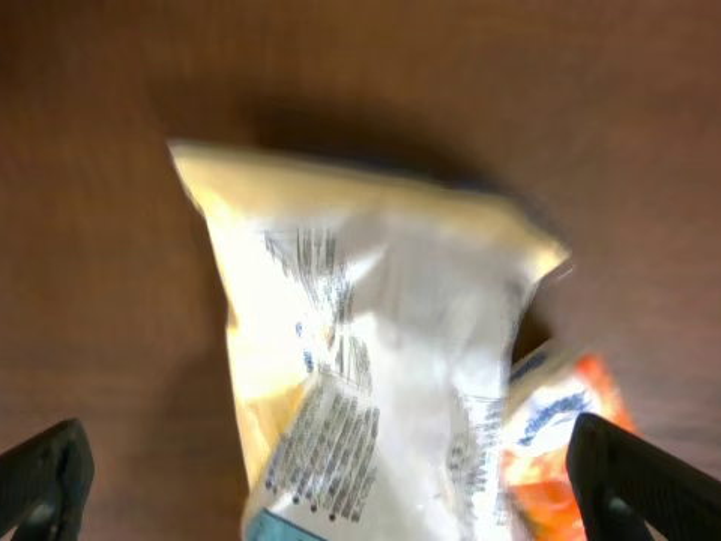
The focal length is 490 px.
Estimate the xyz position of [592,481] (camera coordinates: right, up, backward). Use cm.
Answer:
(4.1, -3.8, -8.8)

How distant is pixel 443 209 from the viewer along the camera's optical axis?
0.154 metres

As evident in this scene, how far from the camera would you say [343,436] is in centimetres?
14.6

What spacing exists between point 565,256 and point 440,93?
0.258 feet

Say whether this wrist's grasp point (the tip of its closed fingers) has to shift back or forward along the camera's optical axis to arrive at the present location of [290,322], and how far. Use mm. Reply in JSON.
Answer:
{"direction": "forward", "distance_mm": 54}

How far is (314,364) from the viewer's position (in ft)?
0.496

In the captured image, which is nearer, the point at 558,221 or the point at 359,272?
the point at 359,272

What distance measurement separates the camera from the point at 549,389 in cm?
17.1

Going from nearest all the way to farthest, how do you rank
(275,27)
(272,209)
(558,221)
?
(272,209)
(275,27)
(558,221)

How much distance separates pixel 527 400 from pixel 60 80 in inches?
7.53

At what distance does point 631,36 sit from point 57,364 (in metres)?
0.241

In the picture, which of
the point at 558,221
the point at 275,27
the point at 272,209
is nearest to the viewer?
the point at 272,209

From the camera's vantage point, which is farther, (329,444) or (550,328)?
(550,328)

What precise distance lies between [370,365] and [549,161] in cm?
10.3

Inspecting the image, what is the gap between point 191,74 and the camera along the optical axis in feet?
0.530

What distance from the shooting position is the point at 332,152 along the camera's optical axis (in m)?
0.173

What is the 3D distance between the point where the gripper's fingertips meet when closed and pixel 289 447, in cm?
5.4

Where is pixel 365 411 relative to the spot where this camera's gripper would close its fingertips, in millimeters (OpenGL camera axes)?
(8, -9, -53)

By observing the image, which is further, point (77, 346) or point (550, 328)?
point (550, 328)

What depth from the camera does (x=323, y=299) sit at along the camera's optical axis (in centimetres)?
14.6

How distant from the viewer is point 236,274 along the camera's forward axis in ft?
0.487

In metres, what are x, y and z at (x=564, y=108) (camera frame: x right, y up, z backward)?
(0.074, 0.059, -0.181)

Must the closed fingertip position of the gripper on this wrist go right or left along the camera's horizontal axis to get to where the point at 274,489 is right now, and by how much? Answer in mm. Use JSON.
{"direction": "left", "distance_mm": 19}

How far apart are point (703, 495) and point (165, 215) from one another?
161mm

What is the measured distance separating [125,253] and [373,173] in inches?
3.67

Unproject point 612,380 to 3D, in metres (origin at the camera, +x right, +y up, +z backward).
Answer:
(0.104, -0.046, -0.206)

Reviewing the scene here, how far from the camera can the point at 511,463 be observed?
17.3 cm
